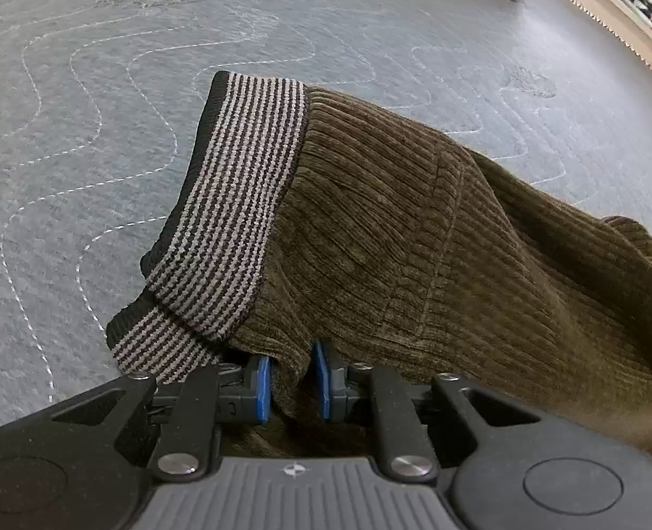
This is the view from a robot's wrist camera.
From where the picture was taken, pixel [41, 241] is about 15 cm away.
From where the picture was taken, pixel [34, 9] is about 22 cm away.
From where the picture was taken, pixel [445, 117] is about 29 cm away.
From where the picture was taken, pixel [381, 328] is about 14 cm away.
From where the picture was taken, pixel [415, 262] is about 15 cm away.
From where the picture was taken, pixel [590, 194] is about 32 cm away.
